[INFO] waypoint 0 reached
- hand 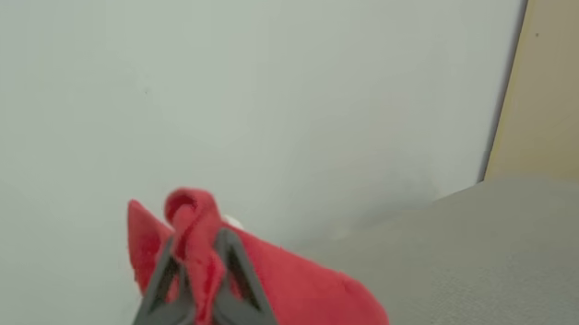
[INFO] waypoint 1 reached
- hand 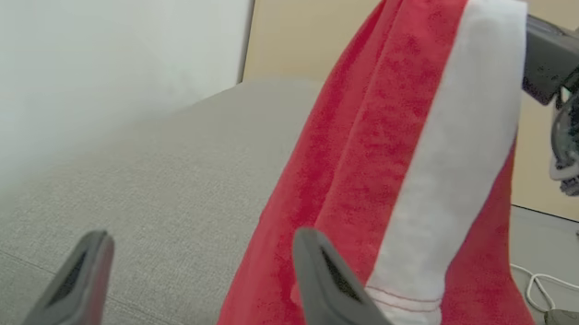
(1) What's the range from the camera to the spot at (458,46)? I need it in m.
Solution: 0.21
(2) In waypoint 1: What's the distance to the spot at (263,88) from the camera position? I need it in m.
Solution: 1.01
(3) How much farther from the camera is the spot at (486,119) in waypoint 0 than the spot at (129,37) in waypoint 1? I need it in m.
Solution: 0.78
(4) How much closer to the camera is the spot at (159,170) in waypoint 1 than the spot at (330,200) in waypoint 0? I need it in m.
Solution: 0.62
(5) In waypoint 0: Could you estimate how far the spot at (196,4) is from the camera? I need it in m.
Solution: 0.76
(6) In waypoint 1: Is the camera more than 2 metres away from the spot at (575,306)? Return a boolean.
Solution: false
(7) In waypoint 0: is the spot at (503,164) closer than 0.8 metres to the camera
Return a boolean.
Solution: false
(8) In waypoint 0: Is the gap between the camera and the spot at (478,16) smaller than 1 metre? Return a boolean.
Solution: false
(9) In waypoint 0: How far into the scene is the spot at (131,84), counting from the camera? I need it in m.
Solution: 0.70
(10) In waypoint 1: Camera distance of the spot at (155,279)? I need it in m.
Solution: 0.40
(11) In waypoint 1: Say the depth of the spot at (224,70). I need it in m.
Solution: 1.58
